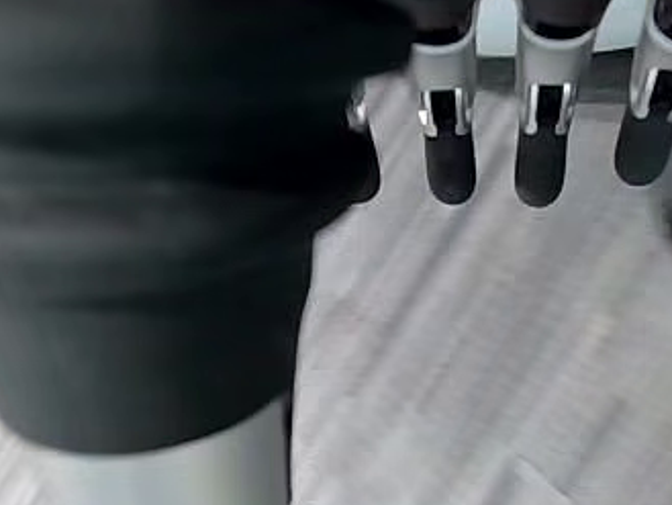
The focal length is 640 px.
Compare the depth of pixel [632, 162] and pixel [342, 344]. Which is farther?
pixel [342, 344]
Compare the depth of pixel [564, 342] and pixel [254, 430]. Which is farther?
pixel [564, 342]
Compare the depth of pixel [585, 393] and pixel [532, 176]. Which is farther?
pixel [585, 393]
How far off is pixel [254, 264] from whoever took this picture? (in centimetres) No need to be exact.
6
